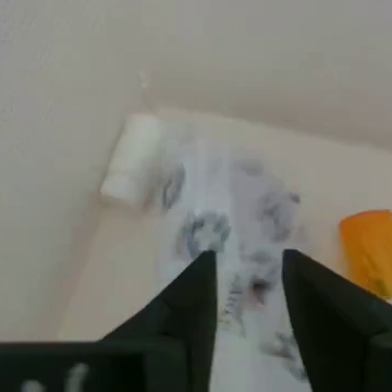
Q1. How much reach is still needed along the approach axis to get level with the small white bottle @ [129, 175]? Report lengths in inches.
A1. 6.4 inches

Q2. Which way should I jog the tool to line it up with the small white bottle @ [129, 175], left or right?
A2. left

